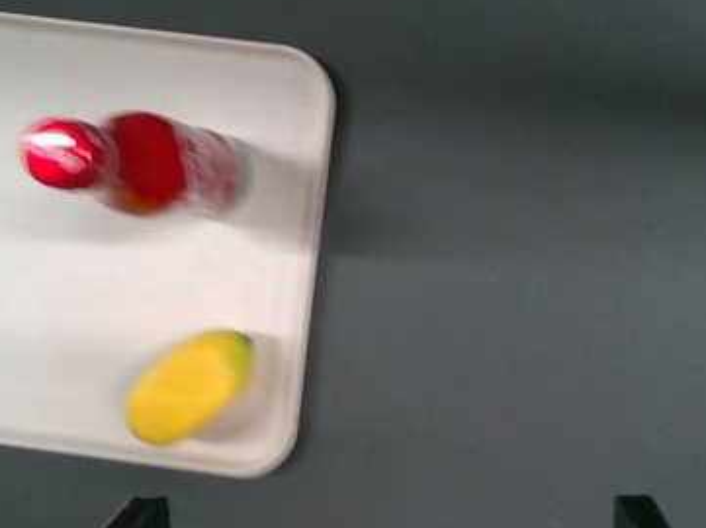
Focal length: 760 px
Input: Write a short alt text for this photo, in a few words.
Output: Red-capped bottle and yellow fruit on white tray
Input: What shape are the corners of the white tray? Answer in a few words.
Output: Smoothly rounded
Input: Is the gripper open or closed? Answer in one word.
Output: Open
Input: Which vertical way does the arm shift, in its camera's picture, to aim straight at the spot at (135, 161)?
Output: Up
